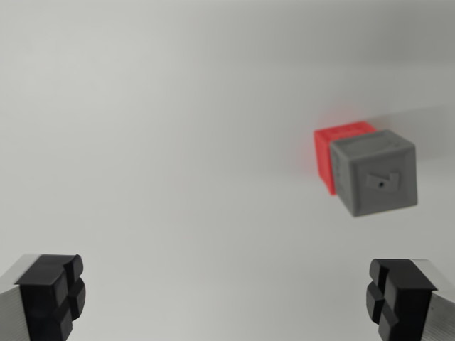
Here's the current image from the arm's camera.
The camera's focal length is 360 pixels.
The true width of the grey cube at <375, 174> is 72 millimeters.
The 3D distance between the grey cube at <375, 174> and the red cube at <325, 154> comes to 68 millimeters.
